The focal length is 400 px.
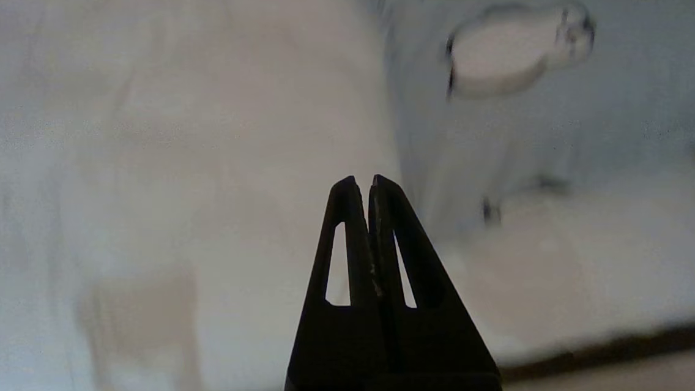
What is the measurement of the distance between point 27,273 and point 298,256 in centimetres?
31.6

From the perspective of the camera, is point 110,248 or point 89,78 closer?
point 110,248

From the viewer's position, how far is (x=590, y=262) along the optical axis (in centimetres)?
38.3

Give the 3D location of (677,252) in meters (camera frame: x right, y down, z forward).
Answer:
(0.312, 0.054, 0.377)

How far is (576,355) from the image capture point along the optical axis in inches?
14.98

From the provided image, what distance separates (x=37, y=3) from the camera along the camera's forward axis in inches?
24.03

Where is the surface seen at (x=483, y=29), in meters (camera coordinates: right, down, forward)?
(0.115, -0.141, 0.341)

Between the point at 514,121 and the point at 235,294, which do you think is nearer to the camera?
the point at 514,121

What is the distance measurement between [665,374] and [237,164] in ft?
1.645

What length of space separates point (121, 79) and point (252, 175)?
0.252 m

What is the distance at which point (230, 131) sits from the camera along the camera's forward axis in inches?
18.82

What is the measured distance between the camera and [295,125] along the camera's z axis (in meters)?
0.472

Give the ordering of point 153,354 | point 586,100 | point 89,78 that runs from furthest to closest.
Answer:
point 89,78 > point 153,354 > point 586,100

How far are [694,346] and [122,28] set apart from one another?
2.591 feet

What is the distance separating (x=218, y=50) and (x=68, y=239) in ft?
0.981

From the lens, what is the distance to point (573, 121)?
32.6 centimetres

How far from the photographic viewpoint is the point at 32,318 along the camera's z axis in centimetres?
41.9

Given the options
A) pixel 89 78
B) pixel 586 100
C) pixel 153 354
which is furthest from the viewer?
pixel 89 78

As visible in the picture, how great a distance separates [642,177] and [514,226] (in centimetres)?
13.7

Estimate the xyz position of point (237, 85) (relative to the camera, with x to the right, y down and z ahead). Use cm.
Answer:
(-14.1, -14.0, 50.4)

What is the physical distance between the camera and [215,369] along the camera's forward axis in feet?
1.300

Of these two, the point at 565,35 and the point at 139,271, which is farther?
the point at 139,271

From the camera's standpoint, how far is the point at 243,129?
47.8cm
